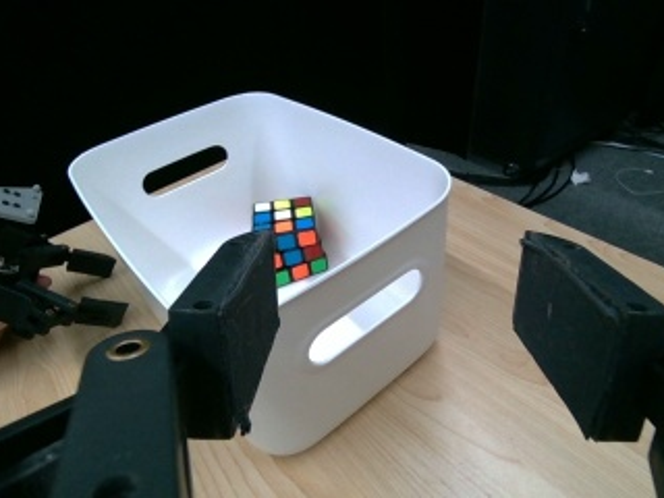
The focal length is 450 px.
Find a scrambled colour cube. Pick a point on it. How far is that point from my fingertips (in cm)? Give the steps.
Where the fingertips would meet: pixel (395, 275), depth ~ 11.2 cm
Scrambled colour cube: pixel (285, 214), depth ~ 41.0 cm
Forward = object depth - fingertip depth = 41.0 - 11.2 = 29.8 cm
Right of the fingertips ~ -7.7 cm
Down from the fingertips ~ -3.7 cm
Total distance = sqrt(forward**2 + right**2 + down**2) = sqrt(29.8**2 + (-7.7)**2 + (-3.7)**2) = 31.0 cm
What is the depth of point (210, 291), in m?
0.075
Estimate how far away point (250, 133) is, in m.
0.437
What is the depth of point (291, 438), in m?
0.279
